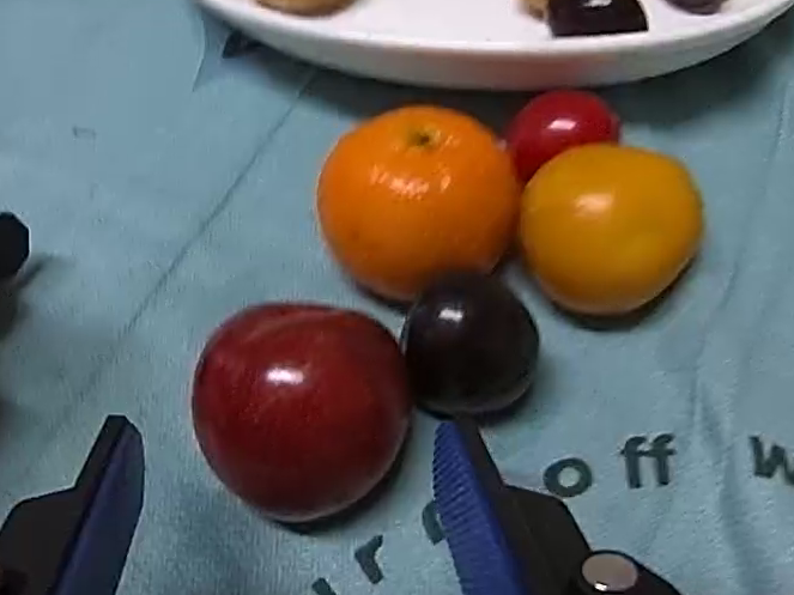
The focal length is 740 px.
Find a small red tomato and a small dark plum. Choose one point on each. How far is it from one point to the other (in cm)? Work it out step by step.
Small red tomato: pixel (562, 133), depth ≈ 17.0 cm
Small dark plum: pixel (468, 344), depth ≈ 13.4 cm
Offset across the image ≈ 5.7 cm
Depth offset = 17.0 - 13.4 = 3.6 cm
Total distance = sqrt(offset across the image^2 + depth offset^2) = sqrt(5.7^2 + 3.6^2) = 6.7 cm
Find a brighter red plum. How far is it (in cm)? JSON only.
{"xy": [302, 426], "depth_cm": 12.0}
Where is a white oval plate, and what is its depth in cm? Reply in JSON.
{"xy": [418, 50], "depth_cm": 18.2}
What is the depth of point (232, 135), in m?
0.224
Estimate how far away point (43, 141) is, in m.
0.245
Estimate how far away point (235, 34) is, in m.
0.264
